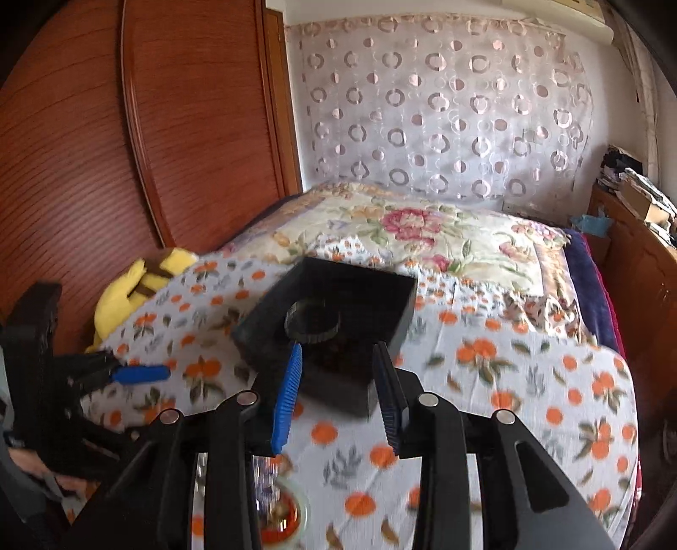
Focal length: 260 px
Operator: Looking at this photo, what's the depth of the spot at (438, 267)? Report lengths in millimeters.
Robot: ~788 mm
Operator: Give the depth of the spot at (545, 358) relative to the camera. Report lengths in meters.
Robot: ~0.198 m
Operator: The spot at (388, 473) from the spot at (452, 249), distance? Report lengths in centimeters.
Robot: ~84.5 cm
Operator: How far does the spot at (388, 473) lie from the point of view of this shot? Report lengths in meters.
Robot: ~0.150 m
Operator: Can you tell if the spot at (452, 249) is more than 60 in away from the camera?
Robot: nope
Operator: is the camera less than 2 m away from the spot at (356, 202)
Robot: yep
